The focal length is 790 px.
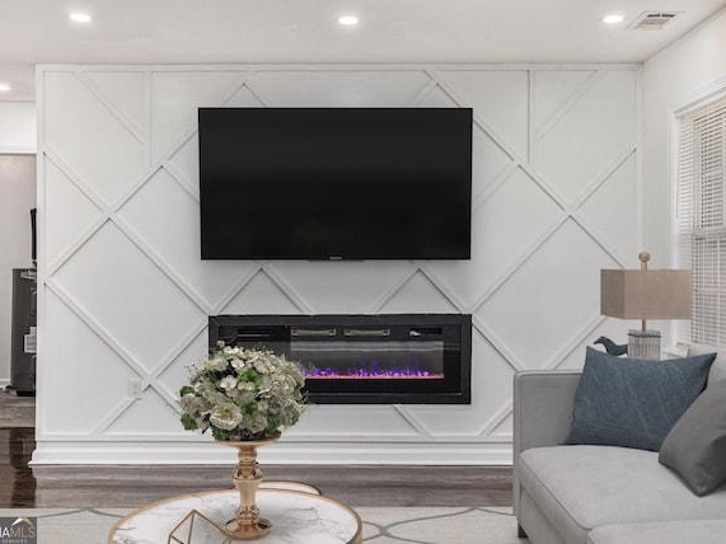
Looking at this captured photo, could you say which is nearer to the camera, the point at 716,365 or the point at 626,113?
the point at 716,365

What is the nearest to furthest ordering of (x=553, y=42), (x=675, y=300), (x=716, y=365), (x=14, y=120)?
(x=716, y=365) → (x=675, y=300) → (x=553, y=42) → (x=14, y=120)

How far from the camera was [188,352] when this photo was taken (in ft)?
16.8

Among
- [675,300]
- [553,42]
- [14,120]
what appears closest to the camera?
[675,300]

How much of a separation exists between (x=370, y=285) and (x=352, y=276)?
0.42 feet

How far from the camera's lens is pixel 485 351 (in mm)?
5130

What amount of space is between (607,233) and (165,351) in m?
2.98

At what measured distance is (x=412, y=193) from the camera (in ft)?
16.5

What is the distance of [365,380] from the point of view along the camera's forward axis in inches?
202

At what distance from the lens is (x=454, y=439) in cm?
511

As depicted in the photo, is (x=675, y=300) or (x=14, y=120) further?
(x=14, y=120)

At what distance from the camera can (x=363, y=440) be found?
5.11 meters

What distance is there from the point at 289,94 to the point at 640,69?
2.29 meters

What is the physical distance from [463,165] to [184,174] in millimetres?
1802

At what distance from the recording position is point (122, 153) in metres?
5.12

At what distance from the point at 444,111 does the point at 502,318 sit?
1.39 m

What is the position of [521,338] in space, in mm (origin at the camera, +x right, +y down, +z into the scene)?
(1035, 435, 5134)

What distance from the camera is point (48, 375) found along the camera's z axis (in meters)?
5.12

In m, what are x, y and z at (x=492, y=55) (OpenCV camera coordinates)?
(0.81, -1.36, 4.93)

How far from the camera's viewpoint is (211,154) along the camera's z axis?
16.4 ft

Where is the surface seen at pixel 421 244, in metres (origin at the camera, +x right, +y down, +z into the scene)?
(0.37, -0.17, 5.02)

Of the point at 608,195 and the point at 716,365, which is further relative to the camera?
the point at 608,195

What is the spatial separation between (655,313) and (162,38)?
10.2 ft
